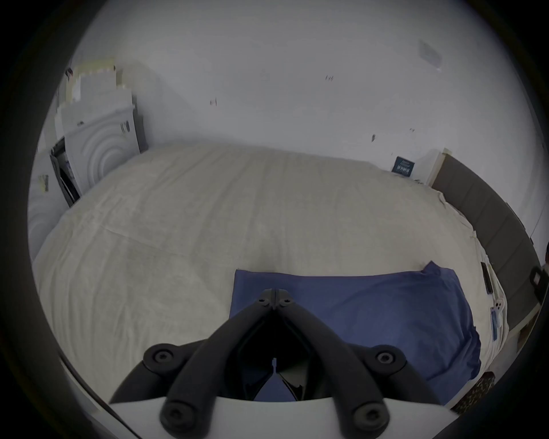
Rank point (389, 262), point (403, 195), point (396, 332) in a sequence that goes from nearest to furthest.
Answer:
point (396, 332), point (389, 262), point (403, 195)

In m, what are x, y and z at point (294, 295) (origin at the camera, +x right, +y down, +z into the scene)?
(0.032, 0.125, 0.251)

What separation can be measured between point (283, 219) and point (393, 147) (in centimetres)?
96.6

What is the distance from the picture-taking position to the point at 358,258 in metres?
0.32

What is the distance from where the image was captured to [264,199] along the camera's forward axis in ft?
1.46

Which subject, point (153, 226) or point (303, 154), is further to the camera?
point (303, 154)

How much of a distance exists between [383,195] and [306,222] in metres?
0.41

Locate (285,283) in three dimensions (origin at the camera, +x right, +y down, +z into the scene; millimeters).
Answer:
(18, 110, 266)

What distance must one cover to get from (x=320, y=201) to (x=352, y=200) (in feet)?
0.40

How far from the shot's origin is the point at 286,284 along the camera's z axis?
26.4cm

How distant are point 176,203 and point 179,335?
33.8 centimetres

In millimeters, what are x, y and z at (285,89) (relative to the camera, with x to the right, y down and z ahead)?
(57, -703, 688)

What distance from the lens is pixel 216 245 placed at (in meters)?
0.31

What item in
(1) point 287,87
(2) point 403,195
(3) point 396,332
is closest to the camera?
(3) point 396,332

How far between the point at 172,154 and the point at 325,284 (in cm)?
88.6

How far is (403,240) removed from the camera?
37.3 cm

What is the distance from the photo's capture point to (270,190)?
48.5cm

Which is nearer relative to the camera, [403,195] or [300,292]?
[300,292]

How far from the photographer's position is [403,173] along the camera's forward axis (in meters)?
0.88

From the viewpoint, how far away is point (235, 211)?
393 millimetres

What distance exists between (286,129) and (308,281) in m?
0.85

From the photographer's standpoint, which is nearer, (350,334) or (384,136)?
(350,334)

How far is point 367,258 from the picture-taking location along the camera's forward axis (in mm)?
321
